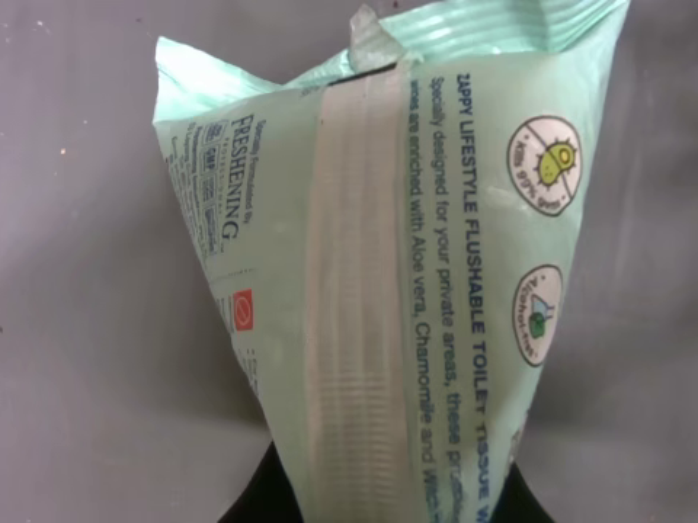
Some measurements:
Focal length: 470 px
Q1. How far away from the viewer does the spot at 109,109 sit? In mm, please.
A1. 118 millimetres from the camera.

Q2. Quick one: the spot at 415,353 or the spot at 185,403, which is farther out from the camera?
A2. the spot at 185,403

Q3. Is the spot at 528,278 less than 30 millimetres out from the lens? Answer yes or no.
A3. no

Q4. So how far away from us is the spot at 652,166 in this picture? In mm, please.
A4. 91 millimetres or so.

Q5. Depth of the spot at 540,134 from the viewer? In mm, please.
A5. Maybe 65 millimetres.

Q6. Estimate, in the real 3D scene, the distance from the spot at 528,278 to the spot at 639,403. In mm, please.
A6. Roughly 55 millimetres.

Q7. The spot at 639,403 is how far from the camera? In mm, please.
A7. I'd estimate 95 millimetres.

